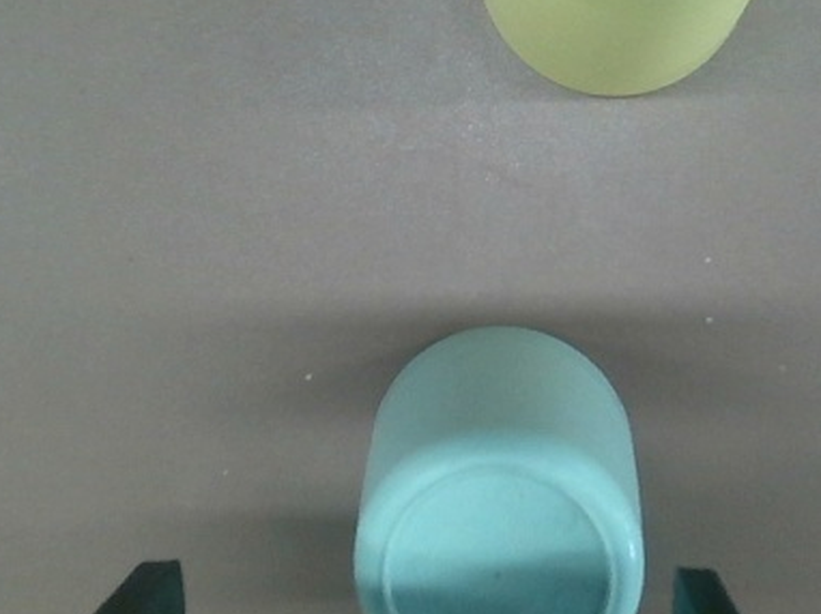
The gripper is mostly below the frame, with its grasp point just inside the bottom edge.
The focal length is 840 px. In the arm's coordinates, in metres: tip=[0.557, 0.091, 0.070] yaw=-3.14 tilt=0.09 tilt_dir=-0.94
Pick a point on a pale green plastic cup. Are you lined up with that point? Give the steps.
Pale green plastic cup: pixel (497, 529)
Where the gripper would land: (436, 589)
Gap right in the picture ~ 0.013 m
Gap up in the picture ~ 0.015 m
Picture right, in the arm's axes = (cos(yaw), sin(yaw)) = (cos(-3.14), sin(-3.14)) = (-1.000, -0.002)
Picture up, in the arm's axes = (-sin(yaw), cos(yaw)) = (0.002, -1.000)
Move = gap right * picture right + gap up * picture up = 0.013 * (-1.000, -0.002) + 0.015 * (0.002, -1.000) = (-0.013, -0.015) m
Goal = tip + move = (0.557, 0.091) + (-0.013, -0.015) = (0.544, 0.076) m
Distance to move = sqrt((-0.013)**2 + (-0.015)**2) = 0.01985 m
Lined up (within 0.02 m)? 0.01985 < 0.02, so yes
